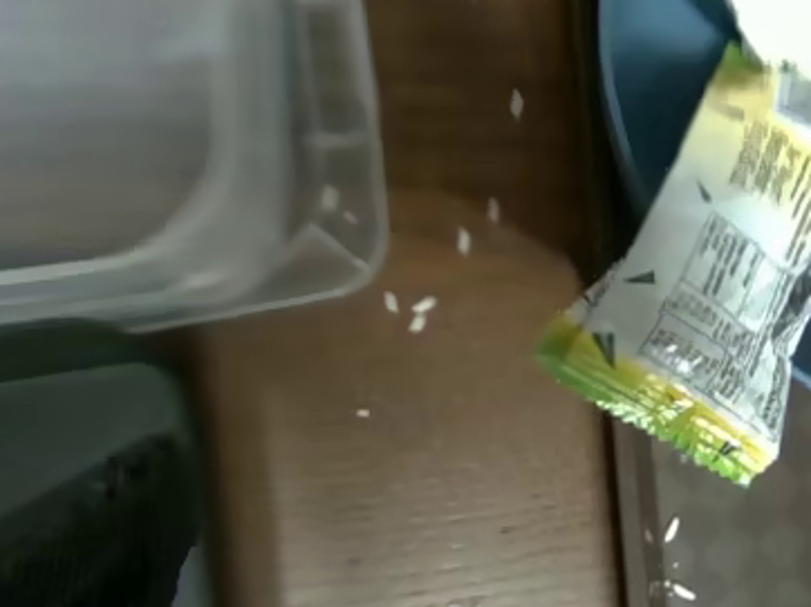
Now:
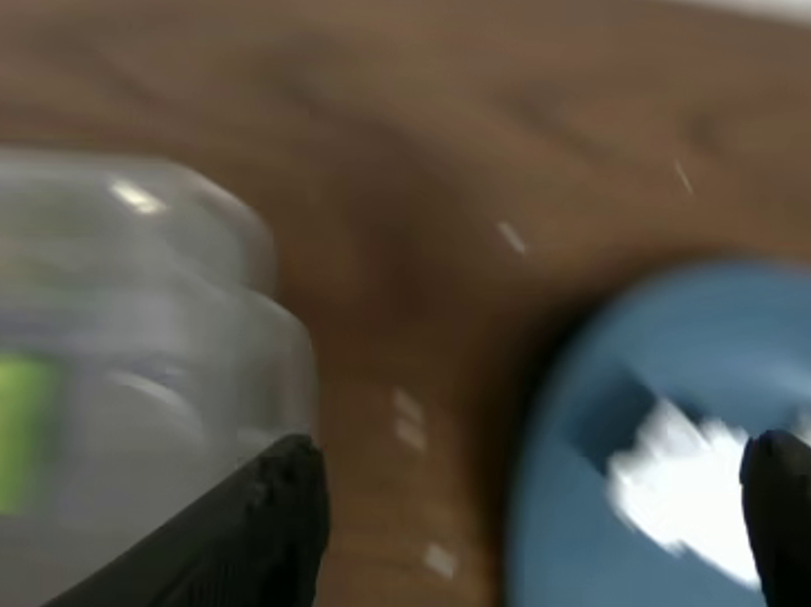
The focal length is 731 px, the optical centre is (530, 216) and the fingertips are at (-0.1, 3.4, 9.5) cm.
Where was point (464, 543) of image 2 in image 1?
[545, 88]
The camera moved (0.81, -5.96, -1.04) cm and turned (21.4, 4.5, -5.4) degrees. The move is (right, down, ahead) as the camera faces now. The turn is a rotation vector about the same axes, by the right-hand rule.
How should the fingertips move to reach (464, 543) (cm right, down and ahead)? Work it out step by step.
Match in image 1: (545, 88)
Lens distortion: small
Without the rotation = (545, 88) rotated by (-21.4, -4.5, 5.4) degrees = (486, 363)
Shift in y = 363 - 543 = -180 px
Pixels from centre = 363 - 216 = 147 px
Depth = (focal length · move down - pixels from centre · move ahead) / shift = (731 · (-5.96) - 147 · (-1.04)) / (-180) = (-4356.76 - (-152.88)) / (-180) = -4203.88 / (-180) = 23.4 cm
Right of the camera = (x - centre x) · depth / focal length = (464 - 530) · 23.4 / 731 = -2.1 cm
Down from the camera = (y - centre y) · depth / focal length = (543 - 216) · 23.4 / 731 = 10.5 cm
Offset = (right, down, depth) - fingertips = (-2.1, 10.5, 23.4) - (-0.1, 3.4, 9.5) = (-2.0, 7.1, 13.9) cm
Would closing now pinch that exact spot? no
